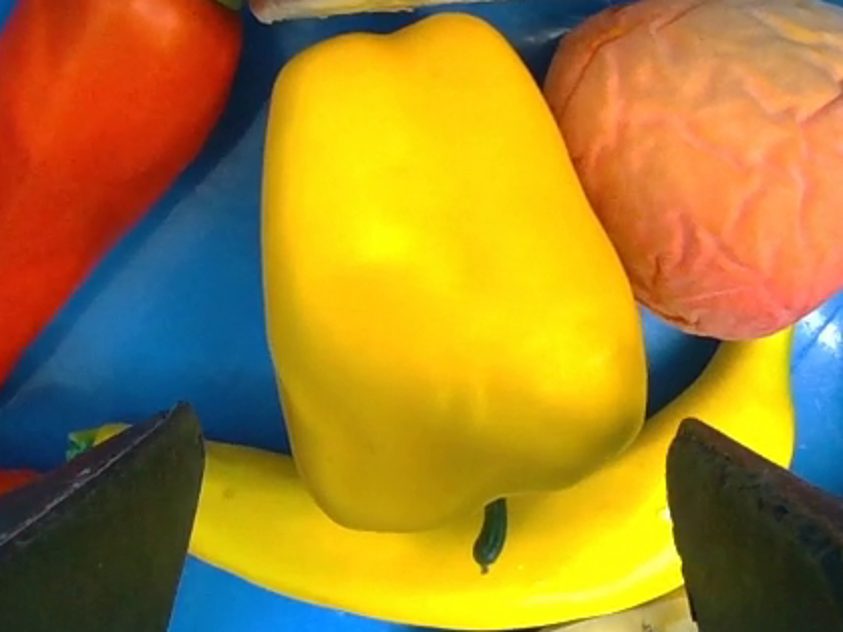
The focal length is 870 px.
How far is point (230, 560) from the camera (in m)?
0.187
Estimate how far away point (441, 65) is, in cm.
13.9
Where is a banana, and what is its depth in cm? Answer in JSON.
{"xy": [590, 562], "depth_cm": 18.1}
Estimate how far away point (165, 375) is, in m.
0.208
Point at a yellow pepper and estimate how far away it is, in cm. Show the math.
Position in the image: (453, 317)
Opposite edges: (390, 35), (490, 501)
Size in the image = sqrt((490 - 390)^2 + (501 - 35)^2) = 477 px
Actual size ≈ 7.8 cm
Depth = focal length * actual size / size in the image = 870 * 7.8 / 477 = 14.2 cm
